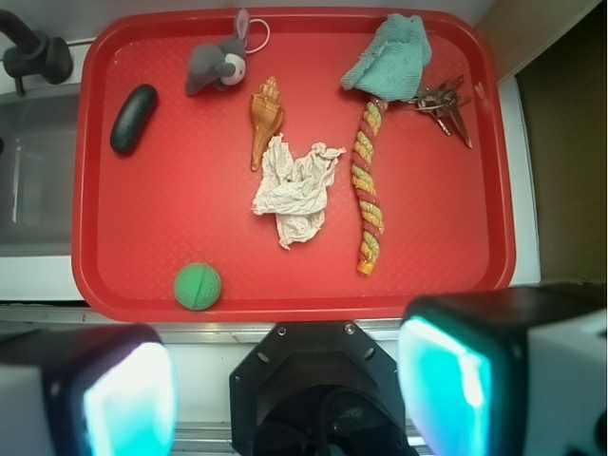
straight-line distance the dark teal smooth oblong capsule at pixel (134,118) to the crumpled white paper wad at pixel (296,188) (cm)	17.9
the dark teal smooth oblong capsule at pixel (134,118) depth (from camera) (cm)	30.8
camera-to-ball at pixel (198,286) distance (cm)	27.7
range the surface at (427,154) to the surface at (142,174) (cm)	29.5
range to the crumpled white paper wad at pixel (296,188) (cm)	29.6
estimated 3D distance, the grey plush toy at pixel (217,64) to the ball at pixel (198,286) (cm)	21.3
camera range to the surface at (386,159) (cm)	31.9
